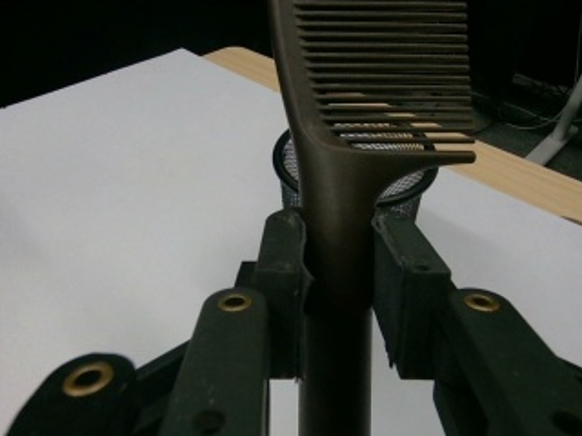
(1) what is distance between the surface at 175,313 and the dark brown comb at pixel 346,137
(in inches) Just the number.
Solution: 8.2
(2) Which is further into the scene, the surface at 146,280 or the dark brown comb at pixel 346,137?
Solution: surface at 146,280
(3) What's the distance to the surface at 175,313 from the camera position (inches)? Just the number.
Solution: 10.4
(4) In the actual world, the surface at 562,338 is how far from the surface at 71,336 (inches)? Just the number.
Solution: 12.1
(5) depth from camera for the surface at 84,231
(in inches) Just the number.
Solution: 12.7
